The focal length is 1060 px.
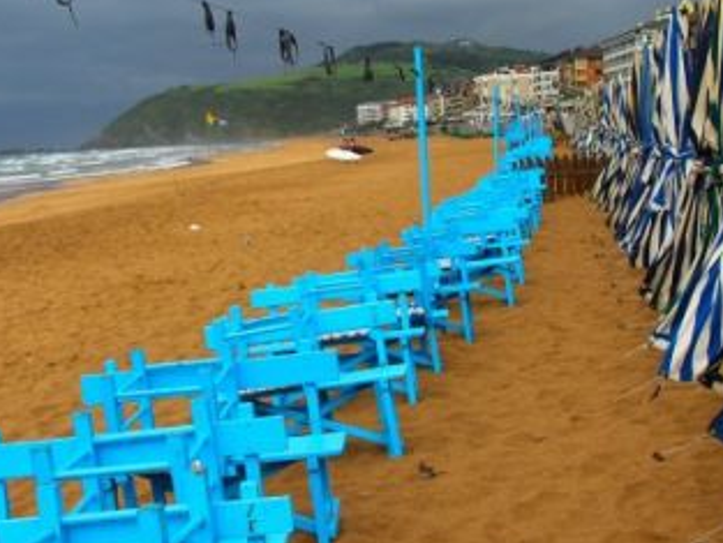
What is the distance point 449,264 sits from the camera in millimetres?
8051

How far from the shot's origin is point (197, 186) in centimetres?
3253

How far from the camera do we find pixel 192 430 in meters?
3.35

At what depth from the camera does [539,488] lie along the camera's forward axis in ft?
15.9

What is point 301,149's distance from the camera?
239ft

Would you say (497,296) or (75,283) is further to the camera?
(75,283)

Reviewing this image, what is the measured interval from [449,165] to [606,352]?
30999 millimetres

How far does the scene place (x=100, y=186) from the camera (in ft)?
129

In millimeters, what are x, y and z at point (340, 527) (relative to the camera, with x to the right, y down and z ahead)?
(-91, 1095, 4658)

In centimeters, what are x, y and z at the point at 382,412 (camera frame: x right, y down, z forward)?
(10, 71, 546)

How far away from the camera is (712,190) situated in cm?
703

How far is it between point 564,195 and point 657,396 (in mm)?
13635

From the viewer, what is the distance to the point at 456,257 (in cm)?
794

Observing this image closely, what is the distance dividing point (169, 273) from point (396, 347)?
242 inches

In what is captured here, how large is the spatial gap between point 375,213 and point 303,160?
30.5 meters

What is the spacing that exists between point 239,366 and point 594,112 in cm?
2696

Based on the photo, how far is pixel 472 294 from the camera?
961 cm

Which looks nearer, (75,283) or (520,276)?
(520,276)

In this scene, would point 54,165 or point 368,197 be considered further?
point 54,165

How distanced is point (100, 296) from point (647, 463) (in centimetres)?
781

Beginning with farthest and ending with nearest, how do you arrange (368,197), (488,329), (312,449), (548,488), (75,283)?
(368,197) > (75,283) > (488,329) > (548,488) > (312,449)

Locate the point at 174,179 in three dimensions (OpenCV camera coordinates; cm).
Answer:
(-711, -352, 4007)

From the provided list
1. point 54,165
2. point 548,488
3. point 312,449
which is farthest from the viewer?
point 54,165
